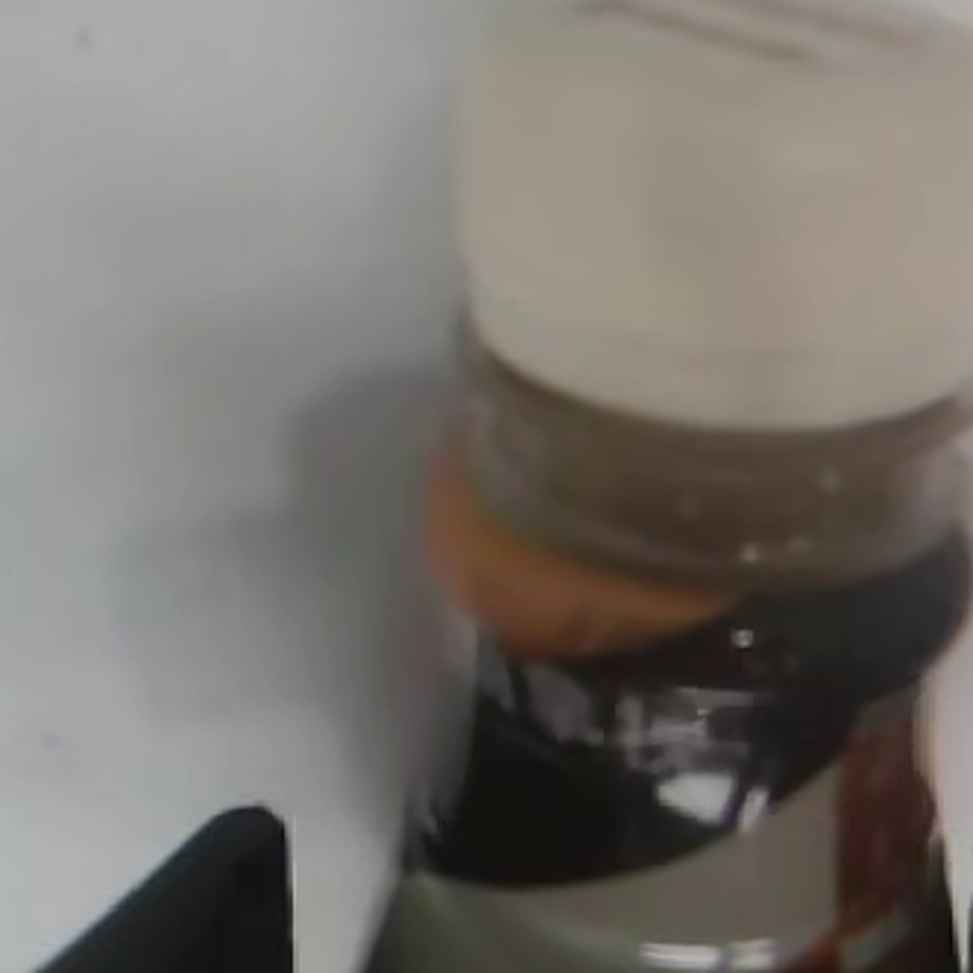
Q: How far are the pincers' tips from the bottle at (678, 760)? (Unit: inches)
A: About 1.6 in.
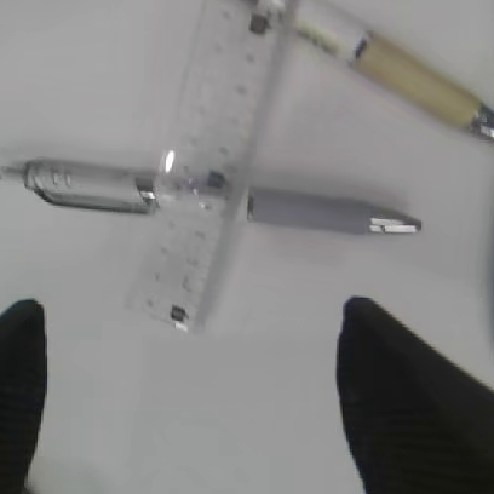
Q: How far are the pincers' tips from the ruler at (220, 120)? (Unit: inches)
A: About 4.0 in.
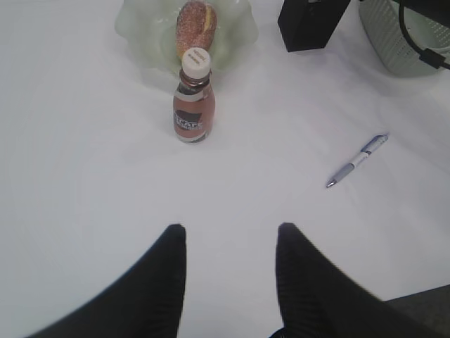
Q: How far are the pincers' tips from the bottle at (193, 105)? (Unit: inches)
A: About 13.0 in.
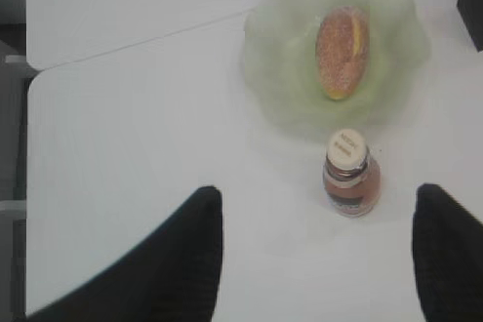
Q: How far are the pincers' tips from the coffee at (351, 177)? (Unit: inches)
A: About 11.7 in.
